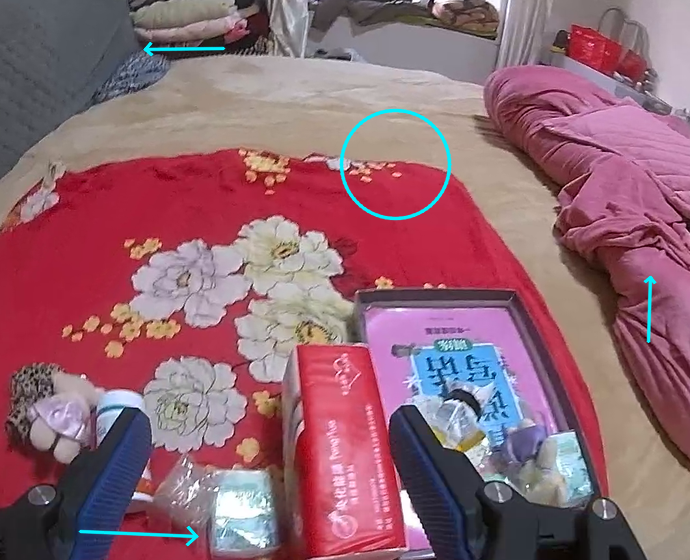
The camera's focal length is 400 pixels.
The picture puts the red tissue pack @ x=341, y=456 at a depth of 10 in.
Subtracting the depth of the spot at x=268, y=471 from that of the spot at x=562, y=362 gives 6 in.
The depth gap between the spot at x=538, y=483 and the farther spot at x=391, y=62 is 93 in.
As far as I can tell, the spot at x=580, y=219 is 25 in from the camera.
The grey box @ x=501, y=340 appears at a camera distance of 19 in.
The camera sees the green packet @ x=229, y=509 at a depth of 11 in.
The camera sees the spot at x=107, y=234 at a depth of 21 in.
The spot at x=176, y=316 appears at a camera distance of 17 in.
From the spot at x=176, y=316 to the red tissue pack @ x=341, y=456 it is 11 in.
